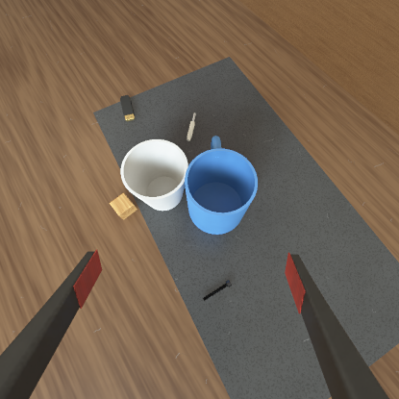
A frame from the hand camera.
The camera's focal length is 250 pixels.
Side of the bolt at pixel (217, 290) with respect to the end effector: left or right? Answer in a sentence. In the photo, the bolt at pixel (217, 290) is found to the right of the gripper.
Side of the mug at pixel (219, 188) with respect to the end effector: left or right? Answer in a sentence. In the photo, the mug at pixel (219, 188) is found to the right of the gripper.
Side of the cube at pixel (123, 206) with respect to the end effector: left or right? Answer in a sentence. In the photo, the cube at pixel (123, 206) is found to the left of the gripper.
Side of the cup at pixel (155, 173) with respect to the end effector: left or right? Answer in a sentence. In the photo, the cup at pixel (155, 173) is found to the left of the gripper.
